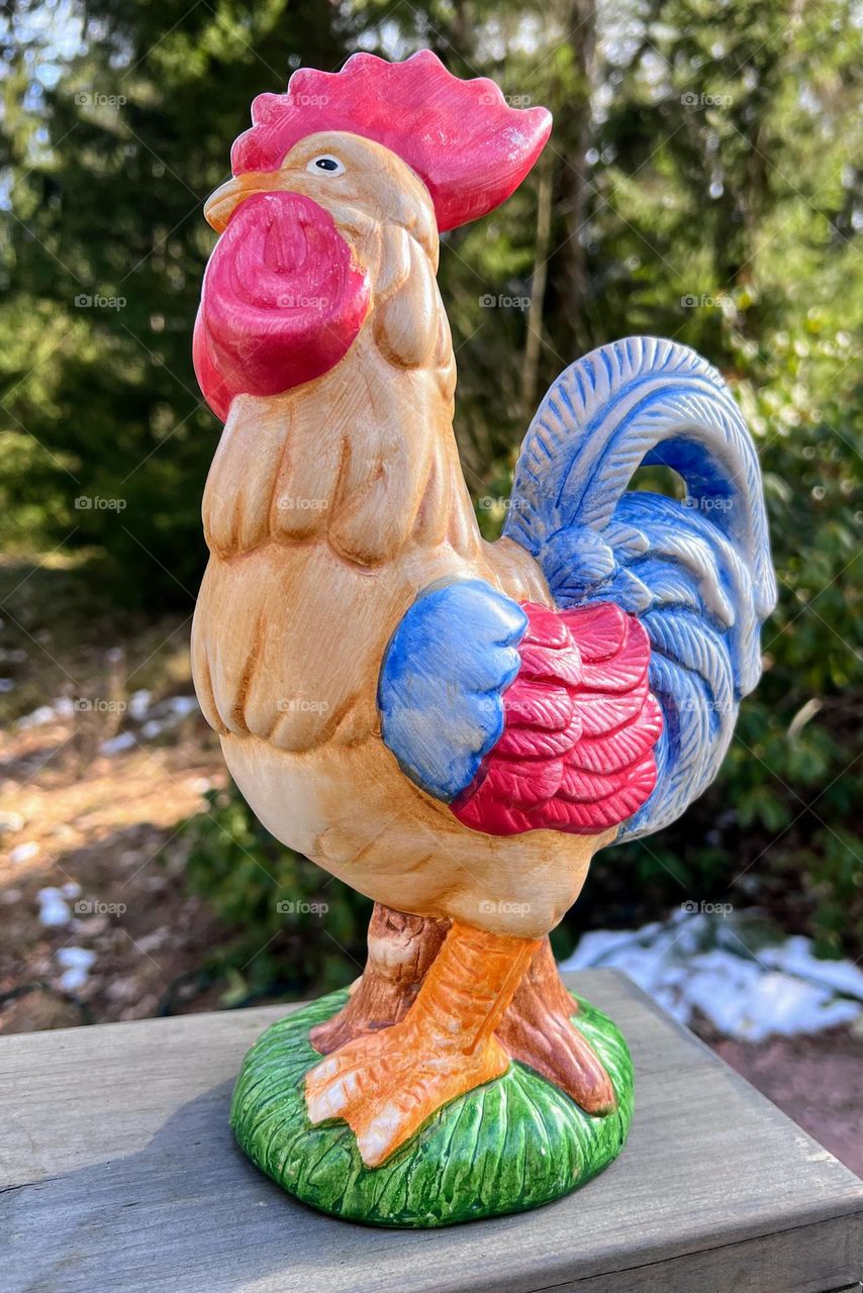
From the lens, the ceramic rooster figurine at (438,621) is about 408 mm away.
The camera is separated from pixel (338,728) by 415 mm.
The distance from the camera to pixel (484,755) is 409 mm.
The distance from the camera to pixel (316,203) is 406 mm.
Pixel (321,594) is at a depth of 409 mm.
